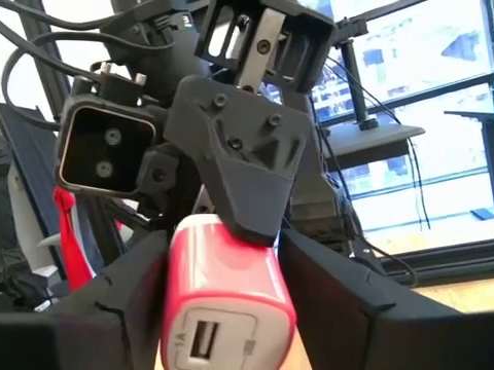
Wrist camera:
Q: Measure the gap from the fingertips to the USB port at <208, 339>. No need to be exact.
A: 0.04 m
